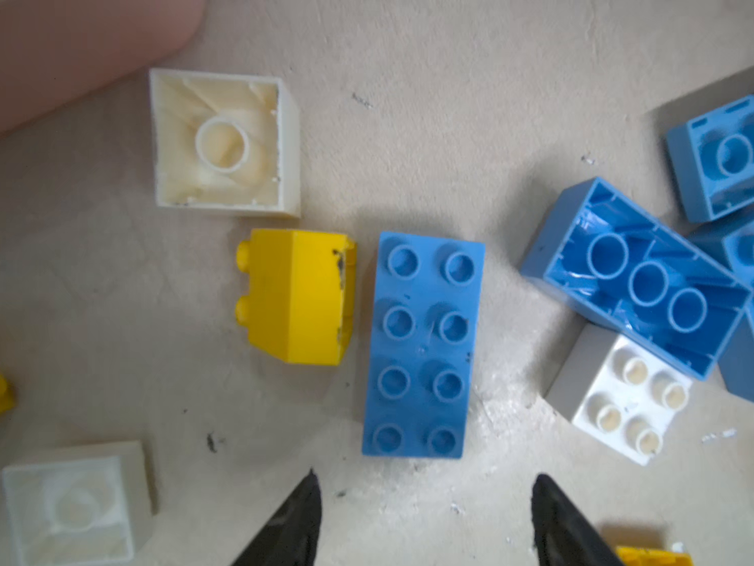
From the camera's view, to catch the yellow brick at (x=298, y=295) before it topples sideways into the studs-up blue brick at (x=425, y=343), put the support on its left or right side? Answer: right
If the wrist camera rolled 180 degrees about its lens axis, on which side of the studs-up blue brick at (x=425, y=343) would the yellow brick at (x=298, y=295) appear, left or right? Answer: right
